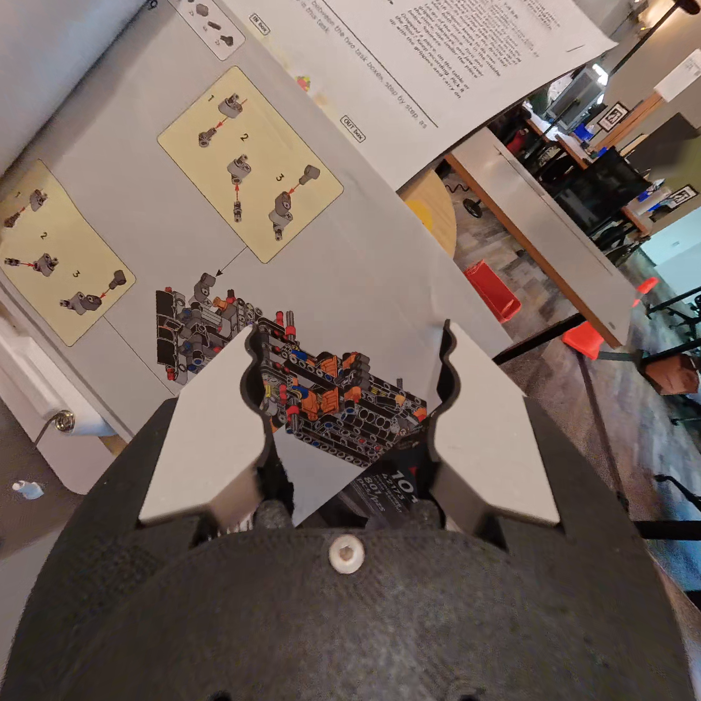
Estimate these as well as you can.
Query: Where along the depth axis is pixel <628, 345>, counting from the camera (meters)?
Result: Approx. 3.304 m
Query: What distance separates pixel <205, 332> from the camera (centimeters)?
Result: Approx. 15.4 cm
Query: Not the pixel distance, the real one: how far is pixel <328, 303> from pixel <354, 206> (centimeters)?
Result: Approx. 4.9 cm
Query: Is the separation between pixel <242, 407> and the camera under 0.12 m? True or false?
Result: True
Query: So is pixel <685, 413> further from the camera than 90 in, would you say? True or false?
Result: True
